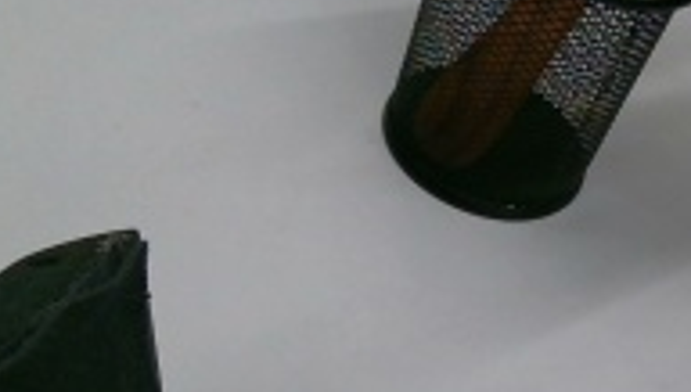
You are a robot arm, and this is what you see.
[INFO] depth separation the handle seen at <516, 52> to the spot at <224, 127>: 0.053 m
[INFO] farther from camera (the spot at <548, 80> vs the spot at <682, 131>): the spot at <682, 131>
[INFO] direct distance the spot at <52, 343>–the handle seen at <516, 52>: 0.192 m
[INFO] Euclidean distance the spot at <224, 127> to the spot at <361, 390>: 0.114 m
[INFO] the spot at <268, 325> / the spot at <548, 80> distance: 0.113 m
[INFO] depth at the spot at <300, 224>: 0.263 m
